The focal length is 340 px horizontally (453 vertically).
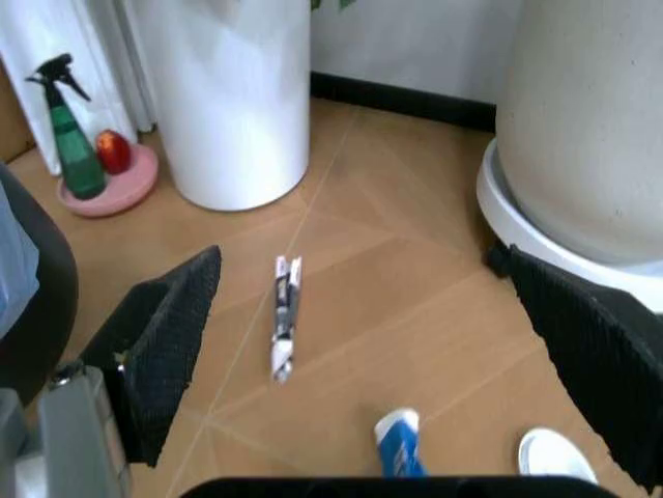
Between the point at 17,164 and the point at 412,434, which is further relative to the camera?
the point at 17,164

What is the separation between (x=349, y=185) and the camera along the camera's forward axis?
31.39 inches

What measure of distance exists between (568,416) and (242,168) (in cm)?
64.4

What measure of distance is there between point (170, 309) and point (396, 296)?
54.7 cm

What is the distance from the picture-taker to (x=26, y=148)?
870 millimetres

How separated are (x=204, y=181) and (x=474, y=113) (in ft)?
2.436

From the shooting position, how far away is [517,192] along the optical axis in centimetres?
57.8

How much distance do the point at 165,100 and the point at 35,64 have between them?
1.105 ft

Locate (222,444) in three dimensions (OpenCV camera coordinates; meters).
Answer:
(-0.143, 0.193, 0.448)

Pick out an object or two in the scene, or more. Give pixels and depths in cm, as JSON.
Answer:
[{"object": "long thin white wrapper", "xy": [285, 314], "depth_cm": 52.7}, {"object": "white disc", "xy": [557, 454], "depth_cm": 42.9}, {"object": "small blue-and-white wrapper", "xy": [399, 441], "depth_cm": 40.2}]

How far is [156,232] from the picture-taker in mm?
700

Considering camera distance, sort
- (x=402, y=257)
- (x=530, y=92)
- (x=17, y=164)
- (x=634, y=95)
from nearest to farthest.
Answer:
(x=634, y=95) → (x=530, y=92) → (x=402, y=257) → (x=17, y=164)

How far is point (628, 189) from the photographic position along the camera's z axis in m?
0.435

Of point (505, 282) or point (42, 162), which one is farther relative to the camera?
point (42, 162)

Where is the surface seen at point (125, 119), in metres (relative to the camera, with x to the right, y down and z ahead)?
(-0.504, -0.248, 0.826)

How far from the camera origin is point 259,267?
642 millimetres

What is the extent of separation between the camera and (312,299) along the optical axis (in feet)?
1.952

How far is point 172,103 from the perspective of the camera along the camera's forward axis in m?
0.655
